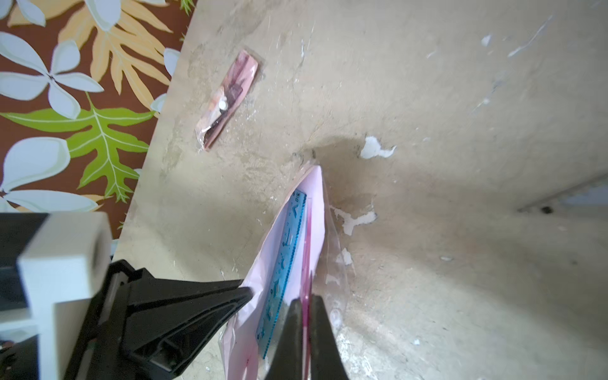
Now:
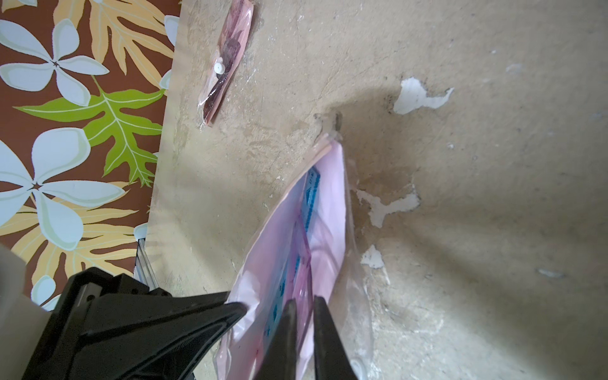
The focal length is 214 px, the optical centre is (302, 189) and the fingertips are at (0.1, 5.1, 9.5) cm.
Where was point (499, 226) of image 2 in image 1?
[420, 232]
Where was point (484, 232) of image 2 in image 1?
[412, 236]
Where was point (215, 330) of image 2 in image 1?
[228, 310]
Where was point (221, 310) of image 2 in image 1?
[236, 292]
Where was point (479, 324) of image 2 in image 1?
[411, 296]
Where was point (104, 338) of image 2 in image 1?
[148, 307]
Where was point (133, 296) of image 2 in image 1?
[164, 279]
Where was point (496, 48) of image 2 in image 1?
[418, 126]
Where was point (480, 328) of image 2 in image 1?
[411, 298]
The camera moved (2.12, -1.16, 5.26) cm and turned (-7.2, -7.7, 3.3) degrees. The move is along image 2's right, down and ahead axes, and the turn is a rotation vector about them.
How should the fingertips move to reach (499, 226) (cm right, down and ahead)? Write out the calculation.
Same point in image 1: (420, 232)
Lens distortion: small
Without the rotation = (420, 232) rotated by (7.2, 7.7, -3.3) degrees = (460, 199)
Parallax in x = 460 − 499 = -39 px
Pixels from centre = 460 − 302 = 158 px
Depth = (focal length × move right − pixels from centre × move ahead) / parallax = (214 × 2.12 − 158 × 5.26) / (-39) = (453.68 − 831.08) / (-39) = -377.4 / (-39) = 9.7 cm
Right of the camera = (x − centre x) × depth / focal length = (499 − 302) × 9.7 / 214 = 8.9 cm
Down from the camera = (y − centre y) × depth / focal length = (226 − 189) × 9.7 / 214 = 1.7 cm
Offset = (right, down, depth) − fingertips = (8.9, 1.7, 9.7) − (0.1, 5.1, 9.5) = (8.8, -3.4, 0.2) cm
Between the fingers? no
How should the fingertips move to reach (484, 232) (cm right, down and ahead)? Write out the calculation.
Same point in image 1: (412, 236)
Lens distortion: small
Without the rotation = (412, 236) rotated by (7.2, 7.7, -3.3) degrees = (451, 204)
Parallax in x = 451 − 484 = -33 px
Pixels from centre = 451 − 302 = 149 px
Depth = (focal length × move right − pixels from centre × move ahead) / parallax = (214 × 2.12 − 149 × 5.26) / (-33) = (453.68 − 783.74) / (-33) = -330.06 / (-33) = 10.0 cm
Right of the camera = (x − centre x) × depth / focal length = (484 − 302) × 10.0 / 214 = 8.5 cm
Down from the camera = (y − centre y) × depth / focal length = (232 − 189) × 10.0 / 214 = 2.0 cm
Offset = (right, down, depth) − fingertips = (8.5, 2.0, 10.0) − (0.1, 5.1, 9.5) = (8.4, -3.1, 0.5) cm
Between the fingers? no
